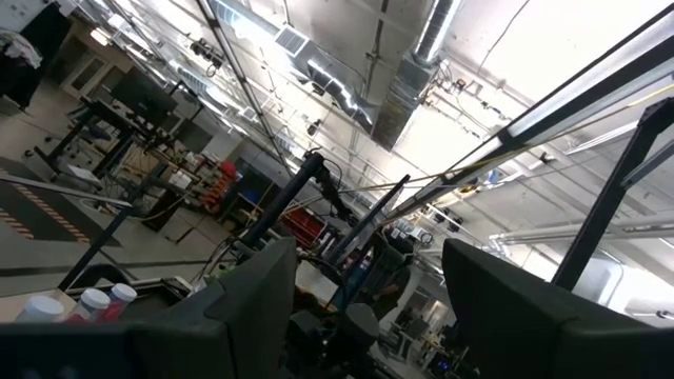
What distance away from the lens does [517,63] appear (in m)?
2.140

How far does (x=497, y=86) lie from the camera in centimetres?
238.9

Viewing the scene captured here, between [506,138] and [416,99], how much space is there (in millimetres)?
793

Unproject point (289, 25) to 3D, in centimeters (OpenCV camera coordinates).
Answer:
(-47.9, -156.8, 319.4)

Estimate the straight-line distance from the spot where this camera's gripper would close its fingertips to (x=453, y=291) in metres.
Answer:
0.027

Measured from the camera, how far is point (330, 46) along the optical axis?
3.316 meters

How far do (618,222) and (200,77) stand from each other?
15.076 feet

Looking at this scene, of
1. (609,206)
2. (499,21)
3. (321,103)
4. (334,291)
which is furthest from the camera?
(321,103)

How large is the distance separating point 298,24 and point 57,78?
10.440ft

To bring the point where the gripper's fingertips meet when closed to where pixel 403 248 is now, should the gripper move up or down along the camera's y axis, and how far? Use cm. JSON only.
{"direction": "down", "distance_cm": 9.3}

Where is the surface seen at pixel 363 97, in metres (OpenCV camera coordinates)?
(0.251, -1.003, 3.601)

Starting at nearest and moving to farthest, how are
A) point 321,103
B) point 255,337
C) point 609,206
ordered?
point 255,337
point 609,206
point 321,103

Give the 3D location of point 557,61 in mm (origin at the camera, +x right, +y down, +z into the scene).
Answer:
(1257, -756, 1950)

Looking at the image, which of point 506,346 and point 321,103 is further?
point 321,103

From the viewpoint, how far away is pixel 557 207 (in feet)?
10.364

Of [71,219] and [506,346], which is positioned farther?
[71,219]

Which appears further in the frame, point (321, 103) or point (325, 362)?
point (321, 103)

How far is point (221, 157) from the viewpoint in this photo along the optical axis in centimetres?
436.4

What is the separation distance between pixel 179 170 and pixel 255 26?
1.597 meters

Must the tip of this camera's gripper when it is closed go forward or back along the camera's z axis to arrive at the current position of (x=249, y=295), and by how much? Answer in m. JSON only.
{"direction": "back", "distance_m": 0.042}

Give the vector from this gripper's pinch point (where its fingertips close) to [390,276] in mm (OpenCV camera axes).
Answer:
(82, 135, 518)

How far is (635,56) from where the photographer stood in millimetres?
1234

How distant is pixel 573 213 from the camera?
307.2 cm

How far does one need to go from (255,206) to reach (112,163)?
163.0cm

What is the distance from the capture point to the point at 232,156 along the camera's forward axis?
173.31 inches

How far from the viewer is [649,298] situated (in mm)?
2904

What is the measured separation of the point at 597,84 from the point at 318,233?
9.506 feet
